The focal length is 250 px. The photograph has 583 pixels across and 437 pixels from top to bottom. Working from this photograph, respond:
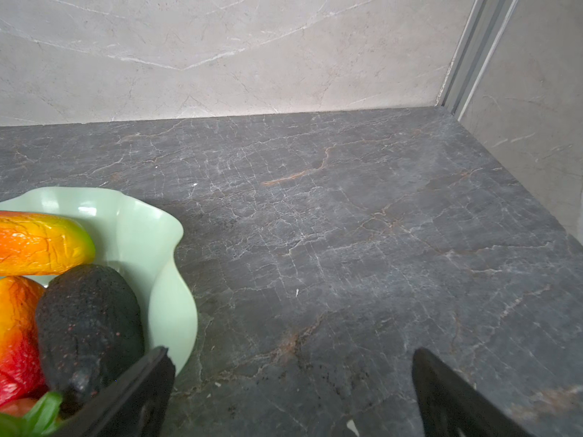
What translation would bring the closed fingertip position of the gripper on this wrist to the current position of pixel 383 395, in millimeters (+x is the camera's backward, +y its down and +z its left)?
(-57, 54, -56)

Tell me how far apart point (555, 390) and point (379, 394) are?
0.365 feet

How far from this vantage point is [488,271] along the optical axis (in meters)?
0.204

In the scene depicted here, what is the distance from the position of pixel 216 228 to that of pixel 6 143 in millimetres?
374

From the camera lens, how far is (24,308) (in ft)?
0.488

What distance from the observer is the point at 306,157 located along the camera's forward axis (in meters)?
0.315

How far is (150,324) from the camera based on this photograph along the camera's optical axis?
0.154 meters

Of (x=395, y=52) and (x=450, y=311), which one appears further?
(x=395, y=52)

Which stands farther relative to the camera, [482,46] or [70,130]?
[70,130]

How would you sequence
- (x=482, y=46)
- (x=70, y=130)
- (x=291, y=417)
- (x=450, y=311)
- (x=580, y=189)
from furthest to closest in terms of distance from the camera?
(x=70, y=130)
(x=482, y=46)
(x=580, y=189)
(x=450, y=311)
(x=291, y=417)

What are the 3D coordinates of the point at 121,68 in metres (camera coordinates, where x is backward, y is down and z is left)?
(-0.368, -0.208, 0.250)

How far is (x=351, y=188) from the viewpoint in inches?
10.76

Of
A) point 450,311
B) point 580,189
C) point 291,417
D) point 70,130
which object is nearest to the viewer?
point 291,417

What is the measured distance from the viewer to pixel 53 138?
36.8cm

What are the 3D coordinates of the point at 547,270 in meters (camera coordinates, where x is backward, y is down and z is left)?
(-0.203, 0.041, -0.218)

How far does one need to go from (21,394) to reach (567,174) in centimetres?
47.8

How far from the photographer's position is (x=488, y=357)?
16.3 cm

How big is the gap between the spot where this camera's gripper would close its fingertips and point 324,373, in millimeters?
82

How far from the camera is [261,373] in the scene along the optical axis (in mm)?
161

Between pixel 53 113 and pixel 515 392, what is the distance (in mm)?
637

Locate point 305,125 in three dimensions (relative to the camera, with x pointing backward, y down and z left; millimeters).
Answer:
(-371, -131, -22)

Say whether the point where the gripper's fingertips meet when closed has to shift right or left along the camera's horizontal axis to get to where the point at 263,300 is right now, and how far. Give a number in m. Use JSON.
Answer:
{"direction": "left", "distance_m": 0.023}

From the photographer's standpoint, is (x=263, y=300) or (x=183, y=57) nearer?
(x=263, y=300)

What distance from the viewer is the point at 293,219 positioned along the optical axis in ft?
0.811

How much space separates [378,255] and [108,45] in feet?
1.458

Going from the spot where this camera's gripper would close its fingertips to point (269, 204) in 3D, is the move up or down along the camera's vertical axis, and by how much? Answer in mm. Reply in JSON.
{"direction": "up", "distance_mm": 63}

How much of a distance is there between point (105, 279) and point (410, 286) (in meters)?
0.222
